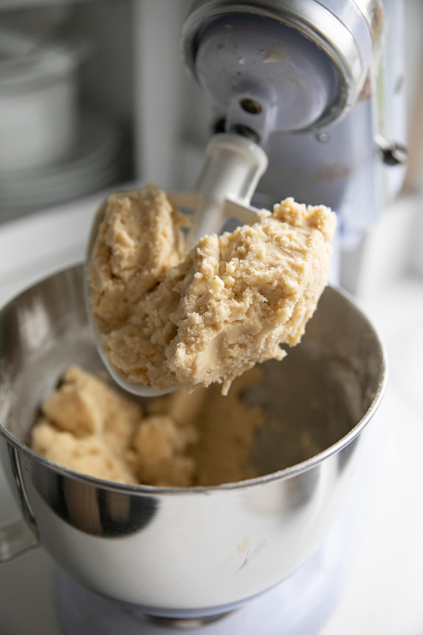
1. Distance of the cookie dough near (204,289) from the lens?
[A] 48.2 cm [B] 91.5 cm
[A] 48.2 cm
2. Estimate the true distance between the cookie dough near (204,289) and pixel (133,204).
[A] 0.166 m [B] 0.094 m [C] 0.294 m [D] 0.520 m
[B] 0.094 m
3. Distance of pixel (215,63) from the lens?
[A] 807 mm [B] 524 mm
[B] 524 mm
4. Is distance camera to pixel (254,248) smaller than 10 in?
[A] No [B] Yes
[A] No
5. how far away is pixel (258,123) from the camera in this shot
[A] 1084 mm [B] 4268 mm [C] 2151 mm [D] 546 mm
[D] 546 mm
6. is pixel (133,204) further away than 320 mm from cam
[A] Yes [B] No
[A] Yes
